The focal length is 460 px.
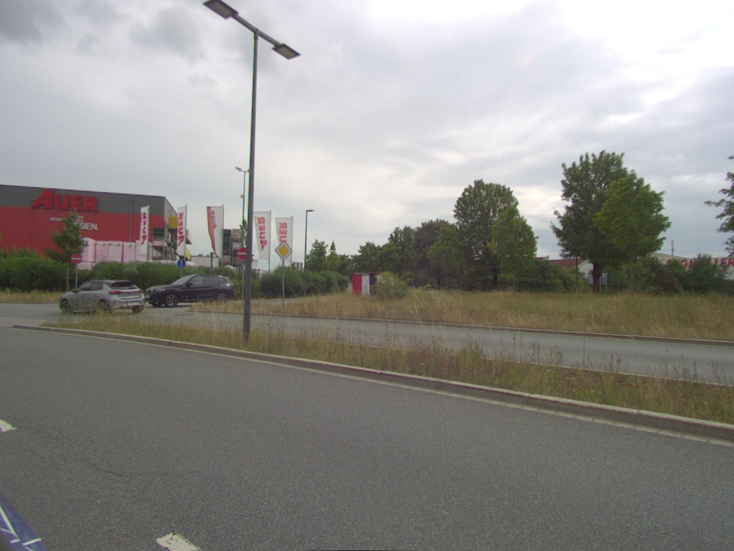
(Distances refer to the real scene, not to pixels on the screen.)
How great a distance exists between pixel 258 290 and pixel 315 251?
433 inches

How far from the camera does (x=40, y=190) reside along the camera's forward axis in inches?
2051

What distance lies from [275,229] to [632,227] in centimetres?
2760

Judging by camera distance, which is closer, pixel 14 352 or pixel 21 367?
pixel 21 367

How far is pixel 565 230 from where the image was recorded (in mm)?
37069

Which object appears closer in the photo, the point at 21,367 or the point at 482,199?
the point at 21,367

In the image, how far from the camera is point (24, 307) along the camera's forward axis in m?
24.5

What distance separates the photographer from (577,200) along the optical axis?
3821 cm

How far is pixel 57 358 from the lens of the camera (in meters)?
8.28

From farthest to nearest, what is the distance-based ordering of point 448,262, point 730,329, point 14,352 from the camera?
1. point 448,262
2. point 730,329
3. point 14,352

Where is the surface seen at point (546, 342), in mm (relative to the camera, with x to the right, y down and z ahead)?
(4111, 1481, 10556)

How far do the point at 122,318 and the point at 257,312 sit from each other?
577 centimetres

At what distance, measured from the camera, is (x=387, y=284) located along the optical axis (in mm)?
25937

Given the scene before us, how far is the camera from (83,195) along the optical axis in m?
53.4

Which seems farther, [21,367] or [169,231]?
[169,231]

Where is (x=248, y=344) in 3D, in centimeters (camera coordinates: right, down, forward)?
(-239, 134, 917)

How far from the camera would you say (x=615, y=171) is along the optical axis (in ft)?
118

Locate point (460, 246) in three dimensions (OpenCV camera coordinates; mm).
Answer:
(9785, -2976, 48275)

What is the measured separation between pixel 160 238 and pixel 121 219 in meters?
11.5

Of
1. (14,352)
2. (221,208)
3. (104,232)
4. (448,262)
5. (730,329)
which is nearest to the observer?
(14,352)

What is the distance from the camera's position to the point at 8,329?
13244 millimetres

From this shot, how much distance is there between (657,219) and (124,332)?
26247mm

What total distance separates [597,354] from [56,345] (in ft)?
37.0
